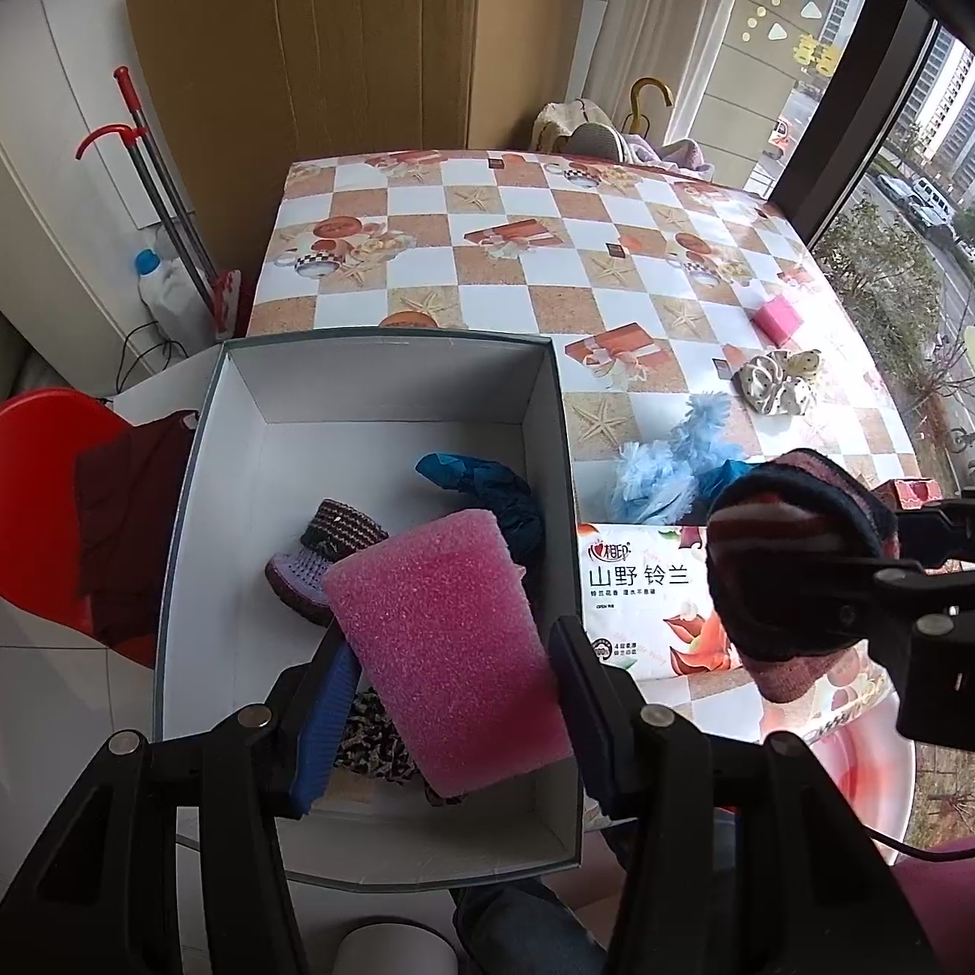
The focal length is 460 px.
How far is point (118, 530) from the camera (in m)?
0.524
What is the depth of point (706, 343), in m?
0.391
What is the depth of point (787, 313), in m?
0.396
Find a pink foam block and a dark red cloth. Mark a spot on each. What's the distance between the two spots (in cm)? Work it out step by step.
Pink foam block: pixel (430, 607), depth ~ 10.3 cm
Dark red cloth: pixel (130, 478), depth ~ 54.0 cm
Gap in the image plane ~ 46.2 cm
Depth gap = 54.0 - 10.3 = 43.7 cm
Distance = sqrt(gap in the image plane**2 + depth gap**2) = sqrt(46.2**2 + 43.7**2) = 63.6 cm
